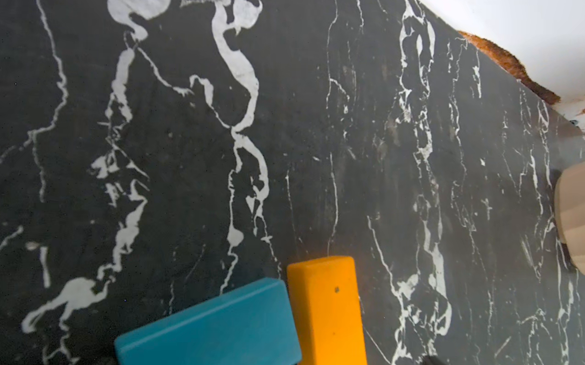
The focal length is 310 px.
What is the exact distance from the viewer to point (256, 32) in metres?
0.15

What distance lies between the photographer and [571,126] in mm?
394

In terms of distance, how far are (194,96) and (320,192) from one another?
0.07 m

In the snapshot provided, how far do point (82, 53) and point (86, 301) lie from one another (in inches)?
3.04

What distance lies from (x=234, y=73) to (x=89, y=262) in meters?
0.09

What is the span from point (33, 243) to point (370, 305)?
0.476ft

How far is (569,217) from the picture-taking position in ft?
1.01

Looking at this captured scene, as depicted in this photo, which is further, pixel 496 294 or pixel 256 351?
pixel 496 294

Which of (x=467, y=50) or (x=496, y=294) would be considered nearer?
(x=496, y=294)

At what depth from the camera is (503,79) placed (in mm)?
299

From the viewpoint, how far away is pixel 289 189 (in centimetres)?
14.2

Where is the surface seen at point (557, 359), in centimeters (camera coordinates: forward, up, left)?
(27.6, -14.3, -22.6)

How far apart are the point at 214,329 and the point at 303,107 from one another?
0.10 m

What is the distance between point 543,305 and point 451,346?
143 mm

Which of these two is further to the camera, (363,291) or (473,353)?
(473,353)

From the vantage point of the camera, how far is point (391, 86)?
0.20 m

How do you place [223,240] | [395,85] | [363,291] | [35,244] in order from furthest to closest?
[395,85]
[363,291]
[223,240]
[35,244]

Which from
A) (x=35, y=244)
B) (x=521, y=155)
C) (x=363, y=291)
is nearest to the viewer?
(x=35, y=244)

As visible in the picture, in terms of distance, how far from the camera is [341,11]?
0.18 m

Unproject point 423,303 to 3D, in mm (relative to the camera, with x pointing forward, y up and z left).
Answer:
(185, -67, -76)

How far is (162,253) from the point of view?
106mm

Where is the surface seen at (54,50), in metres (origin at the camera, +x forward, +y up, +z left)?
(0.097, 0.040, 0.078)

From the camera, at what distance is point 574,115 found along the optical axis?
44.2cm
